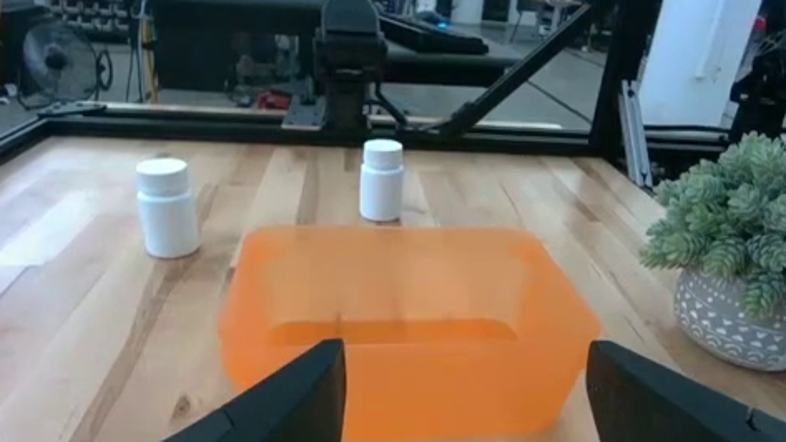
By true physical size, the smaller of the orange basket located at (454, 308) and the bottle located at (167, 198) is the bottle.
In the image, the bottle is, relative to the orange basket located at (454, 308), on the left.
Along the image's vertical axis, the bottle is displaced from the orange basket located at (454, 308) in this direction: up.
